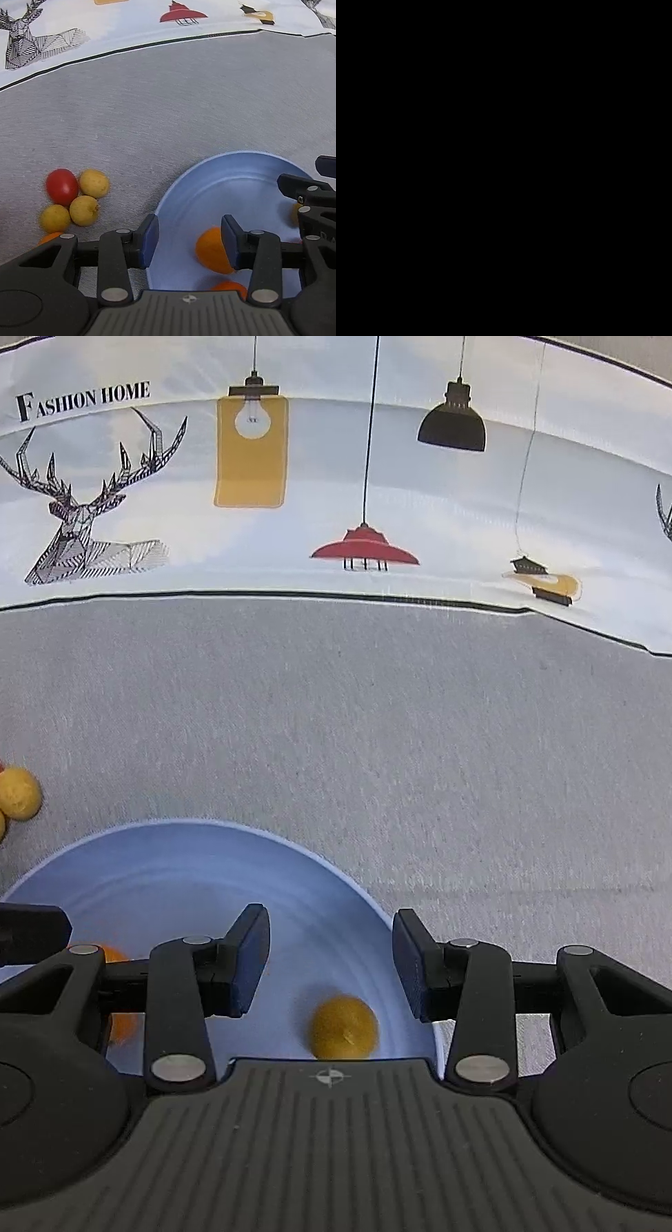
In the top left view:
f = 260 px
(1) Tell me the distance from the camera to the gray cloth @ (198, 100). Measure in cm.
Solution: 28.4 cm from the camera.
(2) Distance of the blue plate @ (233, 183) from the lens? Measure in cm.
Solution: The camera is 23.8 cm from the blue plate @ (233, 183).
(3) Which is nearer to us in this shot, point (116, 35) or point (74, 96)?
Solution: Point (74, 96) is nearer the lens.
